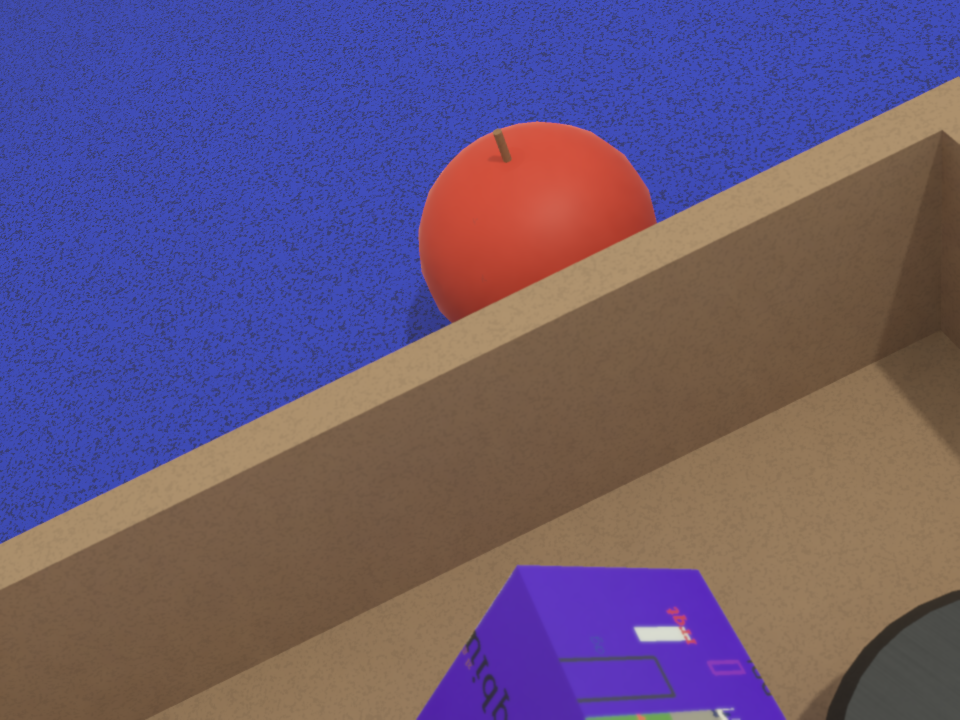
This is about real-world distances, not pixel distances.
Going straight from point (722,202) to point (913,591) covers 10.3 centimetres.
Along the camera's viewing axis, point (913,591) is 26.6 centimetres out.
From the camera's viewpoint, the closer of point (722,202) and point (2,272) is point (722,202).
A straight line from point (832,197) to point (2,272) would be 35.1 centimetres long.
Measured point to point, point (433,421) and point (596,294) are 4.9 centimetres apart.
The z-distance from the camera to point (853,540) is 27.9 centimetres.
